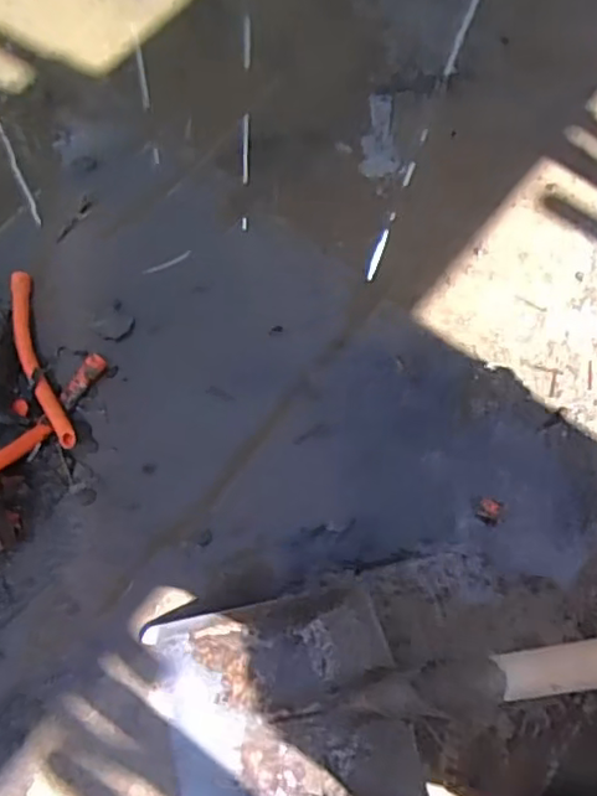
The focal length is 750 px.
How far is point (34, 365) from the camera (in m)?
0.92
